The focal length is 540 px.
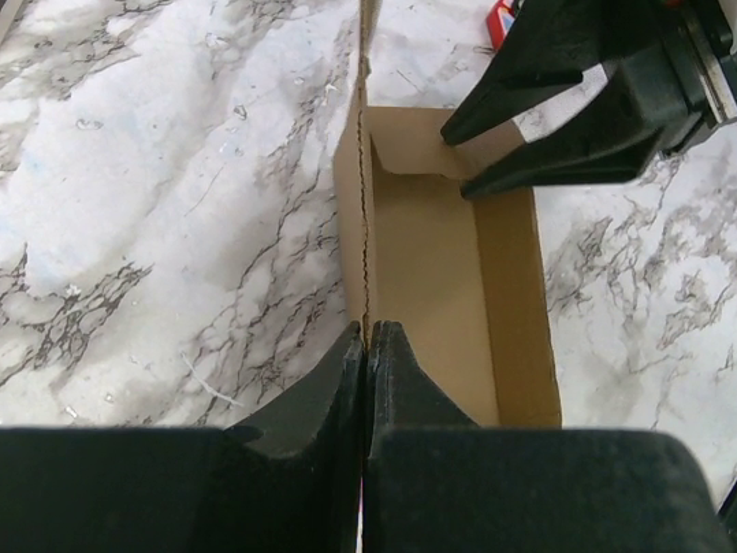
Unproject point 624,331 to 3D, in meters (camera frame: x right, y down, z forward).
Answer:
(0.181, 0.039, 0.369)

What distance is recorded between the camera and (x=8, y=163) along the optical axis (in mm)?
276

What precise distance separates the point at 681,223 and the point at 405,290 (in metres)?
0.237

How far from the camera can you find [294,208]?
12.36 inches

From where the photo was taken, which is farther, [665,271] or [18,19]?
[665,271]

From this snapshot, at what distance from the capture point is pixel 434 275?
32.8cm

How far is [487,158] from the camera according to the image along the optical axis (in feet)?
0.891

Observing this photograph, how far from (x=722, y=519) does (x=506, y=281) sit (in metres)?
0.248

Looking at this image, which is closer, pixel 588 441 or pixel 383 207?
pixel 588 441

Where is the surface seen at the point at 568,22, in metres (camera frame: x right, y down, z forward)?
(0.072, -0.091, 0.187)

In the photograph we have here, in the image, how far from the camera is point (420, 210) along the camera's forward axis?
12.95 inches

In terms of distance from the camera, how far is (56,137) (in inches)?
11.18

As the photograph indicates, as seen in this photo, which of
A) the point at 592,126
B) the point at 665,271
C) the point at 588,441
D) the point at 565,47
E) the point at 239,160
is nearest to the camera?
the point at 588,441

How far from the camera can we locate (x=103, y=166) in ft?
0.946

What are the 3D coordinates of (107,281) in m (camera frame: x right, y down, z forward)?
(-0.134, 0.002, 0.281)

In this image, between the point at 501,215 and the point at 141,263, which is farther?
the point at 501,215

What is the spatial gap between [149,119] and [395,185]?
0.143 metres

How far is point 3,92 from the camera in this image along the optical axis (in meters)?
0.280

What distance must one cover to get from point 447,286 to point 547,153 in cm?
13.8

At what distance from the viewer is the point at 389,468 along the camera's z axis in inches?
1.30

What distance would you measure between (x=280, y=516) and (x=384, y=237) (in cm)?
27.6

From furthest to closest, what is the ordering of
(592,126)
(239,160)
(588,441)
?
1. (239,160)
2. (592,126)
3. (588,441)
